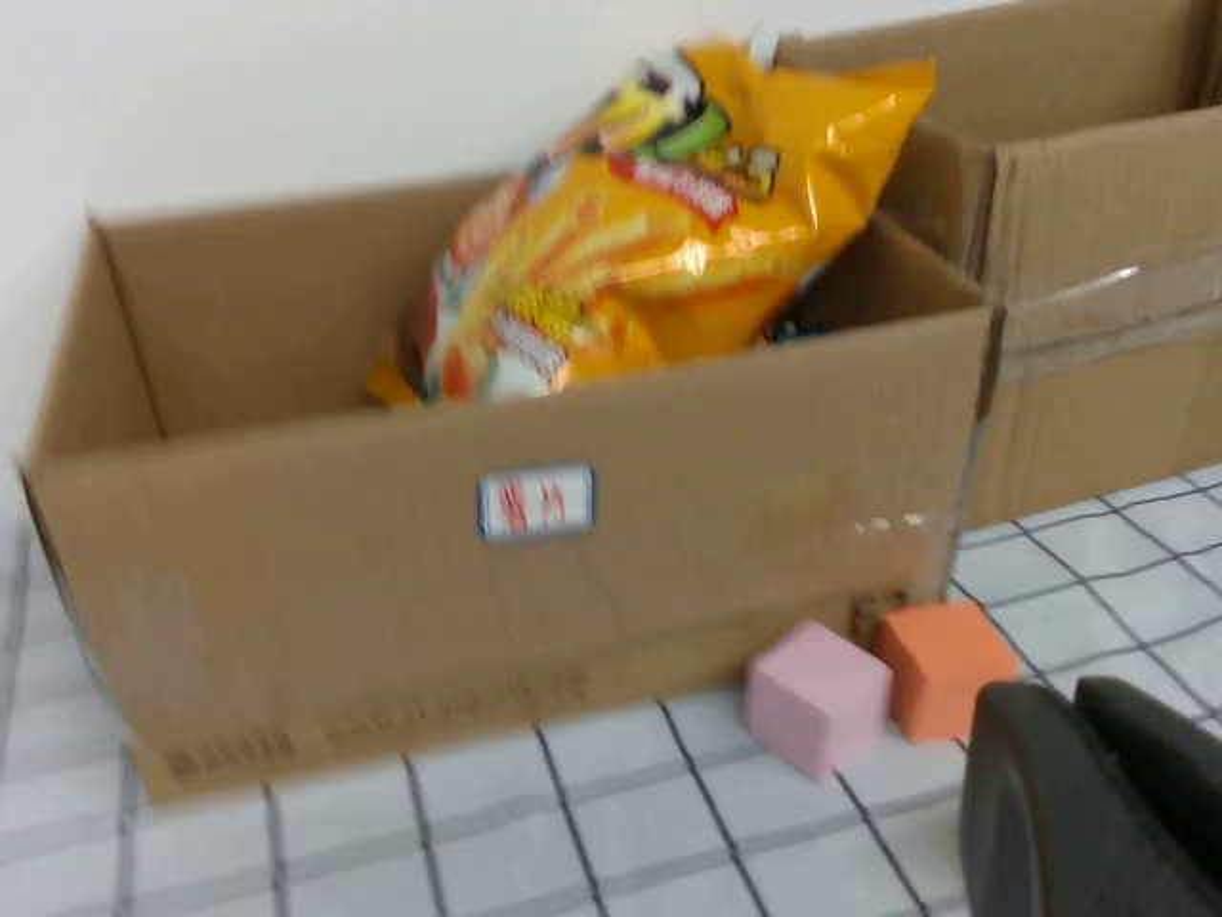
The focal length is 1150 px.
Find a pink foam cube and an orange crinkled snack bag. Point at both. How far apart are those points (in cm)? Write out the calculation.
Pink foam cube: at (816, 688), depth ~ 40.1 cm
Orange crinkled snack bag: at (669, 224), depth ~ 43.1 cm
Gap across the image ~ 17.5 cm
Depth gap = 43.1 - 40.1 = 3.0 cm
Distance = sqrt(gap across the image**2 + depth gap**2) = sqrt(17.5**2 + 3.0**2) = 17.8 cm
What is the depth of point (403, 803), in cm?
40.6
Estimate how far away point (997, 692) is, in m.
0.11
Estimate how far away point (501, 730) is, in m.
0.43
